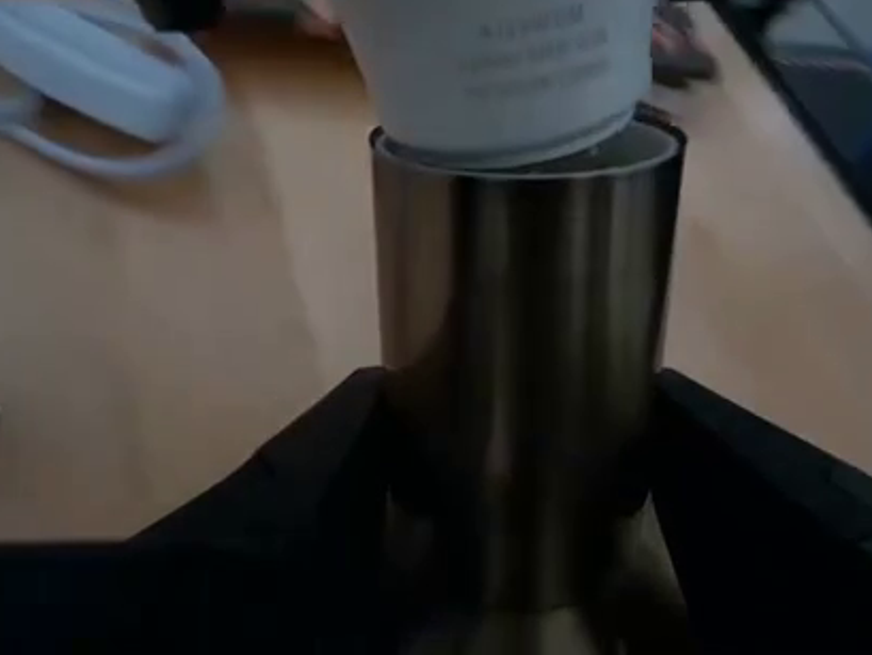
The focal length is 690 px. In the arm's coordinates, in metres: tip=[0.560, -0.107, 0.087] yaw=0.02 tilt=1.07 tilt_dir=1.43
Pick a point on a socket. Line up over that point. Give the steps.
Socket: pixel (523, 336)
Spot straight below the gripper: (516, 398)
Offset right in the picture ~ -0.012 m
Offset up in the picture ~ -0.012 m (measured in the arm's xy plane; from this camera angle, the point appears above the landing spot)
Picture right, in the arm's axes = (cos(yaw), sin(yaw)) = (cos(0.02), sin(0.02)) = (1.000, 0.020)
Picture up, in the arm's axes = (-sin(yaw), cos(yaw)) = (-0.020, 1.000)
Move = offset right * picture right + offset up * picture up = -0.012 * (1.000, 0.020) + (-0.012) * (-0.020, 1.000) = (-0.012, -0.012) m
New position = tip + move = (0.560, -0.107) + (-0.012, -0.012) = (0.548, -0.119) m
Distance to move = sqrt((-0.012)**2 + (-0.012)**2) = 0.017 m
Lined up before the move (within 0.02 m)? 0.017 < 0.02, so yes
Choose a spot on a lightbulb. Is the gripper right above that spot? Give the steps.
Lightbulb: pixel (502, 16)
Spot straight below the gripper: (516, 398)
Offset right in the picture ~ -0.023 m
Offset up in the picture ~ 0.004 m
Picture right, in the arm's axes = (cos(yaw), sin(yaw)) = (cos(0.02), sin(0.02)) = (1.000, 0.020)
Picture up, in the arm's axes = (-sin(yaw), cos(yaw)) = (-0.020, 1.000)
Move = offset right * picture right + offset up * picture up = -0.023 * (1.000, 0.020) + 0.004 * (-0.020, 1.000) = (-0.023, 0.004) m
New position = tip + move = (0.560, -0.107) + (-0.023, 0.004) = (0.537, -0.103) m
Distance to move = sqrt((-0.023)**2 + 0.004**2) = 0.023 m
Lined up (within 0.02 m)? 0.023 >= 0.02, so no
